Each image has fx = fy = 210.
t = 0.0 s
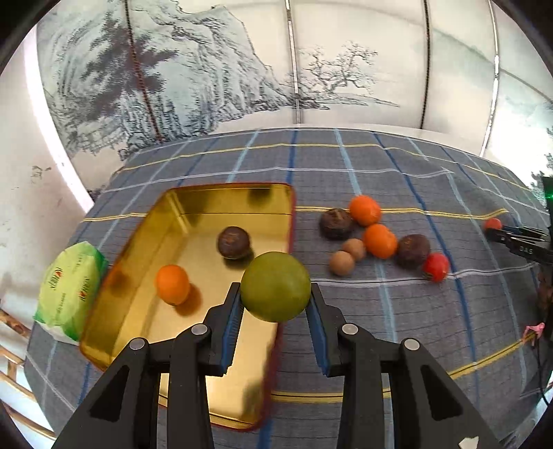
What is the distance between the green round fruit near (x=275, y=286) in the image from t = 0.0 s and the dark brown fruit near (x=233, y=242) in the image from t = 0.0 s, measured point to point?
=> 0.134 m
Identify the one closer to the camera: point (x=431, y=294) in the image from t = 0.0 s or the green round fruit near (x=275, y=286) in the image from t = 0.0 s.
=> the green round fruit near (x=275, y=286) in the image from t = 0.0 s
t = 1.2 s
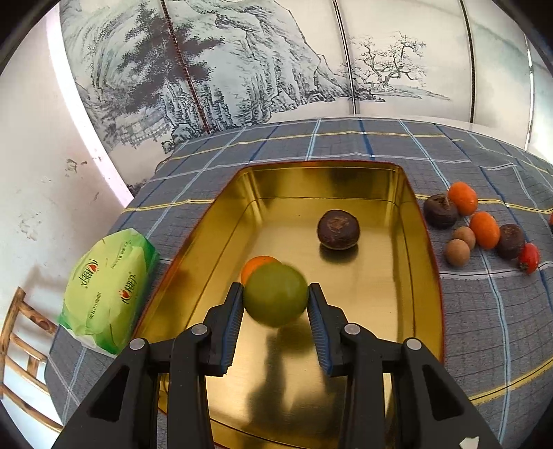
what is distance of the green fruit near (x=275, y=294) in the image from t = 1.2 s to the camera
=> 0.094 m
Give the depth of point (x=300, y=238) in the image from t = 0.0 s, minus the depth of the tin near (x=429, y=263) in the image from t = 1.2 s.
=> 0.138 m
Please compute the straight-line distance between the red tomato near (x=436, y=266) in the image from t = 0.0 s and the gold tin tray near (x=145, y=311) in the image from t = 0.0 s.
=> 0.310 m
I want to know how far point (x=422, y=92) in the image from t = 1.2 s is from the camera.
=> 0.460 m
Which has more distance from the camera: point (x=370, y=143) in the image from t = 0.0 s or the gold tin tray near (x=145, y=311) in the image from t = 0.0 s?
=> point (x=370, y=143) in the image from t = 0.0 s
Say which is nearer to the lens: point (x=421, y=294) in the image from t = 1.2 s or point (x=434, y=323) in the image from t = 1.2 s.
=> point (x=434, y=323) in the image from t = 1.2 s
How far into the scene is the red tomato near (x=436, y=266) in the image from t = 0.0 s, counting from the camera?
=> 0.169 m
